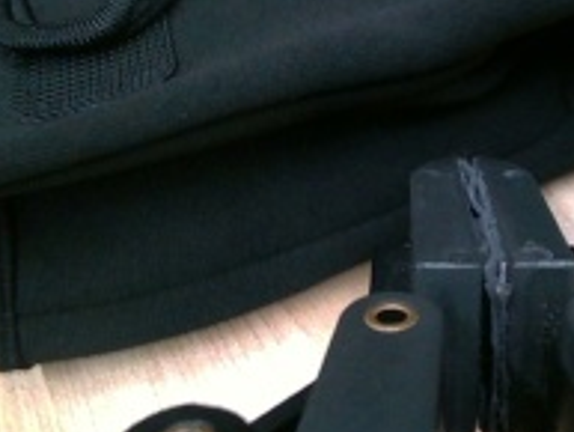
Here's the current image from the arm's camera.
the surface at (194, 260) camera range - 10.3 centimetres
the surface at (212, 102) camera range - 8.4 centimetres
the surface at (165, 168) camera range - 10.3 centimetres
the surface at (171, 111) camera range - 8.4 centimetres
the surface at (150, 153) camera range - 8.8 centimetres
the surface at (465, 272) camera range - 6.6 centimetres
